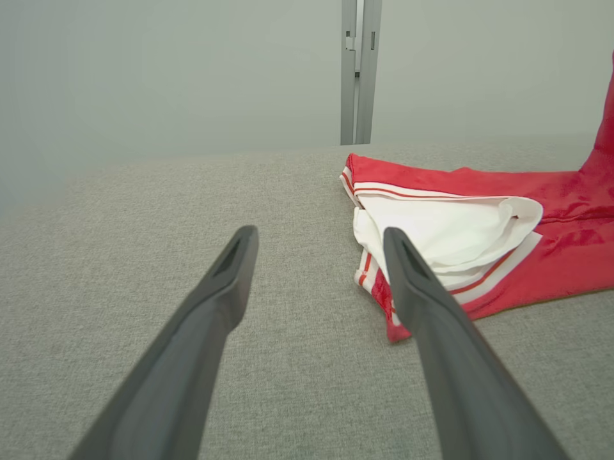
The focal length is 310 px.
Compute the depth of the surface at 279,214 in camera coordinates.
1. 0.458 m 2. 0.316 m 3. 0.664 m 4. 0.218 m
2
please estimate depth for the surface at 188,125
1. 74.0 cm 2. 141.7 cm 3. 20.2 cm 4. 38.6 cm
1
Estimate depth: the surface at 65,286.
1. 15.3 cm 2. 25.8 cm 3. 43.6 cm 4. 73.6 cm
2
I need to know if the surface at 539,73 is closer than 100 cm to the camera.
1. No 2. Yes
2
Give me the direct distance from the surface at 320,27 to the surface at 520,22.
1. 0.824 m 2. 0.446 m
2
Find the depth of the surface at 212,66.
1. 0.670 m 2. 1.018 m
1
